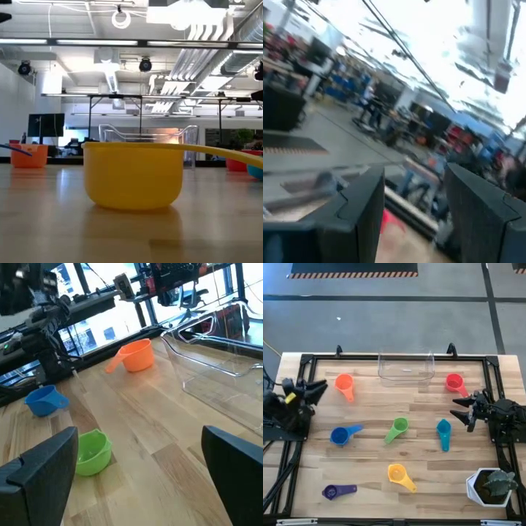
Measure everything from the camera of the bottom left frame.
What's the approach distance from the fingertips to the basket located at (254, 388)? 26.1 centimeters
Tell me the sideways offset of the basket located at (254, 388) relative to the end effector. 20.5 centimeters to the right
